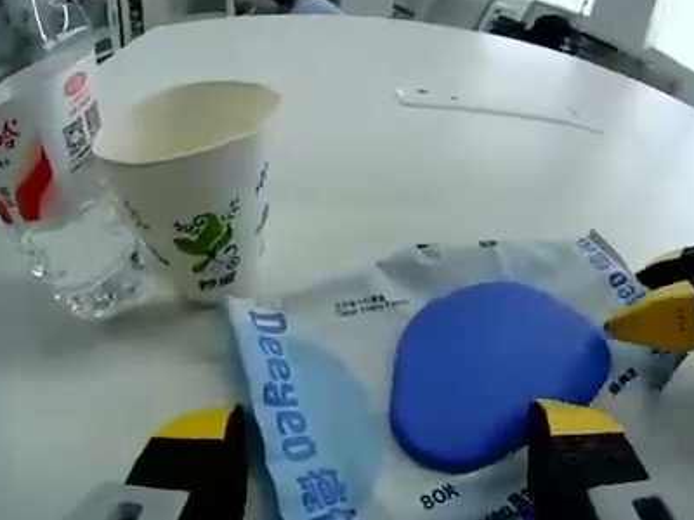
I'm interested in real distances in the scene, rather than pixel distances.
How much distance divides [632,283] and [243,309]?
20.1 centimetres

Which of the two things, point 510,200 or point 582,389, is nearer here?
point 582,389

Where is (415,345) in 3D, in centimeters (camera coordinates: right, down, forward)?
(2.7, 3.4, 14.0)

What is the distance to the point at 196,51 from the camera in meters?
0.469

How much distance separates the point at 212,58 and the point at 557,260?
1.623ft

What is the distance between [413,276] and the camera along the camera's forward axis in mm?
165

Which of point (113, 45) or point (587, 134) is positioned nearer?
point (587, 134)

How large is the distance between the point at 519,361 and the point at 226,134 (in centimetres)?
15.8

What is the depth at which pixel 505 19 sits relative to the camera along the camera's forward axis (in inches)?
80.63

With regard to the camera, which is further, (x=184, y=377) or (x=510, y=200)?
(x=510, y=200)

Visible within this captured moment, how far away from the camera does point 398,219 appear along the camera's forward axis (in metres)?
0.212

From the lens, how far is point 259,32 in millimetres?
561

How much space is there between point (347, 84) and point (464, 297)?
0.995 feet

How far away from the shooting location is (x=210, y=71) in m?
0.392

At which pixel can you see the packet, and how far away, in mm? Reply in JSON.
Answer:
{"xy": [314, 425], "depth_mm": 118}

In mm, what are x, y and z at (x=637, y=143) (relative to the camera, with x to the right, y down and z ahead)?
(410, -167, 383)

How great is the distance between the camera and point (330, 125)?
0.292m

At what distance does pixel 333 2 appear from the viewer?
8.018 feet
